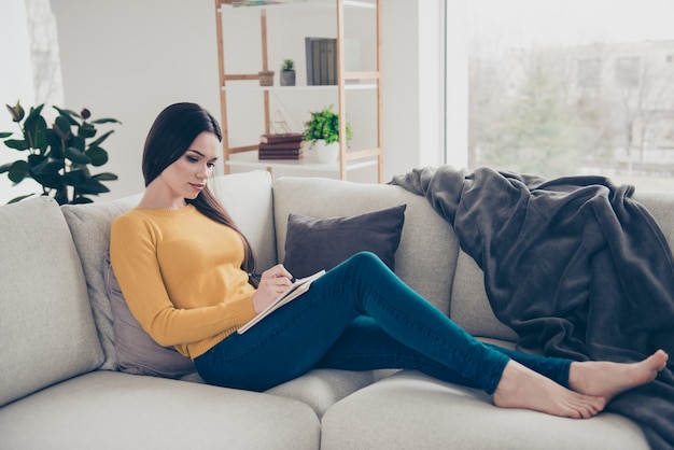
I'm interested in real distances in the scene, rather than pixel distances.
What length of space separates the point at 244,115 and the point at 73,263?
2.38 meters

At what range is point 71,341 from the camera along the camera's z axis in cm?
194

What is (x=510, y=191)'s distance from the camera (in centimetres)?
228

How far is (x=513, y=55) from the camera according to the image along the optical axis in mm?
3592

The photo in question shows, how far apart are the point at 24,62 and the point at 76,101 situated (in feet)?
1.25

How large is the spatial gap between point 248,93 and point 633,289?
2806 mm

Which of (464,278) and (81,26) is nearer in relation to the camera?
(464,278)

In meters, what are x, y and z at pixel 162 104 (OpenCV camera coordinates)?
(-1.04, -0.71, 4.39)

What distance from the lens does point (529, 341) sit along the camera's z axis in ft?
6.79

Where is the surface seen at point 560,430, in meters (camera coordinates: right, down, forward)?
(0.48, 0.44, 1.58)

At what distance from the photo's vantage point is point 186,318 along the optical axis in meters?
1.89

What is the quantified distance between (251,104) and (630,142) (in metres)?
2.05

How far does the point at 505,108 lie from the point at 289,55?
122 centimetres

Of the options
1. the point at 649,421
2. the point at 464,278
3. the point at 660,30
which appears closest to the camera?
the point at 649,421

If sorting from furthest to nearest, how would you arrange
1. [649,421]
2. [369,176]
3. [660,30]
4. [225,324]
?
[369,176] > [660,30] > [225,324] > [649,421]

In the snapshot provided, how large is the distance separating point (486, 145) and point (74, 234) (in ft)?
7.56

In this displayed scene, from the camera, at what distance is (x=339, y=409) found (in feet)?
5.82

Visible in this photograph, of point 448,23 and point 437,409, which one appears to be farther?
point 448,23

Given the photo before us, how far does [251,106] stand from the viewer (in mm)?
4242

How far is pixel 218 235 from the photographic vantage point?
2152mm

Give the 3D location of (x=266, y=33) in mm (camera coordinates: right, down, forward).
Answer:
(-383, -1039, 4012)

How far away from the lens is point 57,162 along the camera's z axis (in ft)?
9.64

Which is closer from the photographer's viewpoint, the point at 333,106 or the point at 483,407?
the point at 483,407
